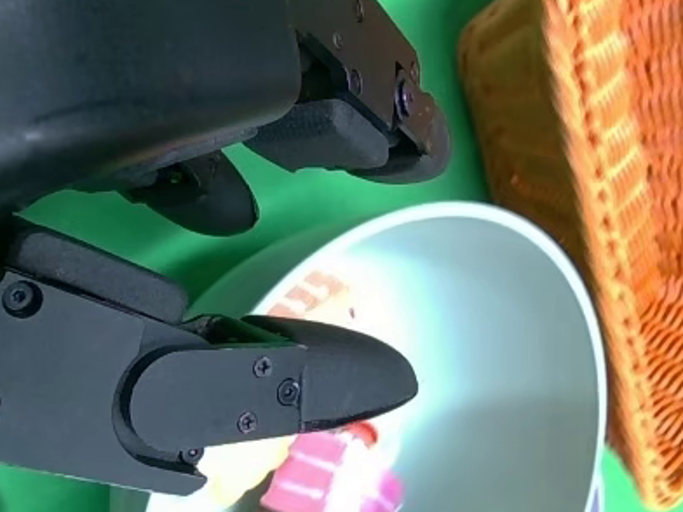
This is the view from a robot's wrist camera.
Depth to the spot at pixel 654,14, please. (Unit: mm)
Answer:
About 395mm.
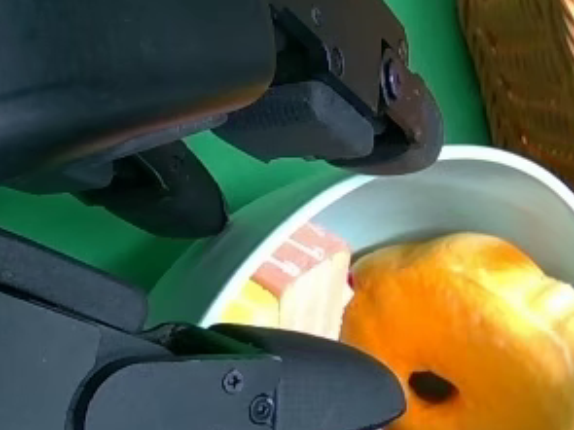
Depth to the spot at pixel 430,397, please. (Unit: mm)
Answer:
About 269mm.
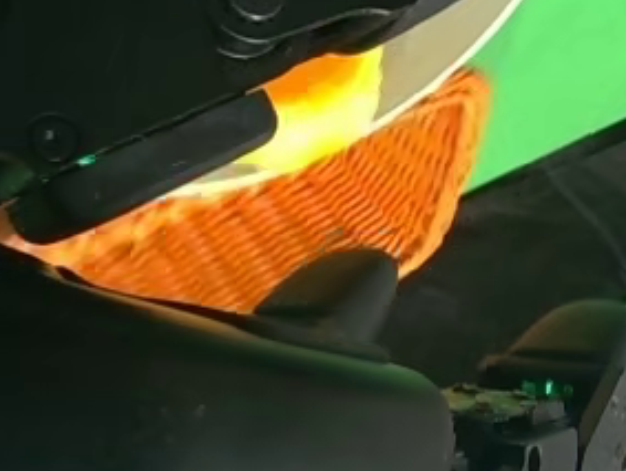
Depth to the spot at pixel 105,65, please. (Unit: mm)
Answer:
About 78mm.
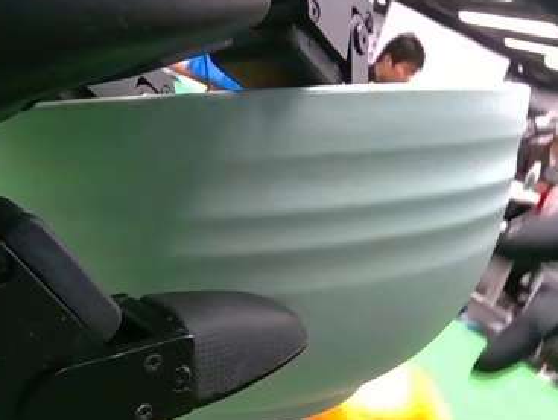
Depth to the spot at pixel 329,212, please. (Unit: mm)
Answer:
About 105mm.
